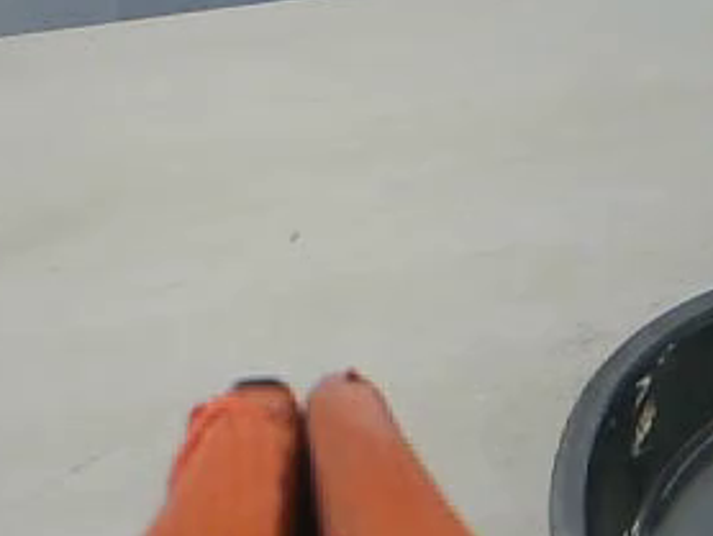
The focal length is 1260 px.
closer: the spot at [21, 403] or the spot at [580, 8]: The spot at [21, 403]
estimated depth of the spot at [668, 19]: 68.0 cm
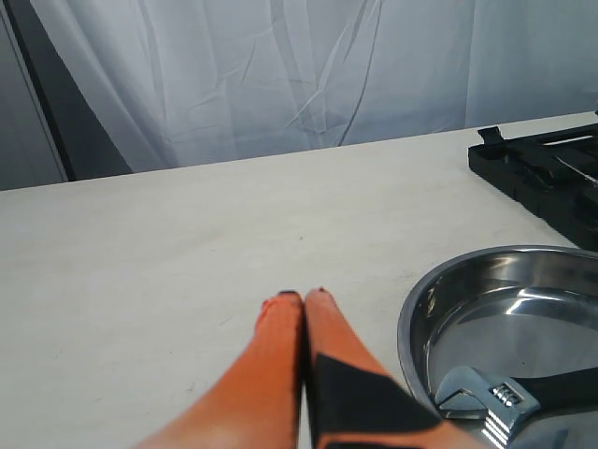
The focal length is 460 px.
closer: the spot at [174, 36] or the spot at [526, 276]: The spot at [526, 276]
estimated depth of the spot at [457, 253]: 47.8 cm
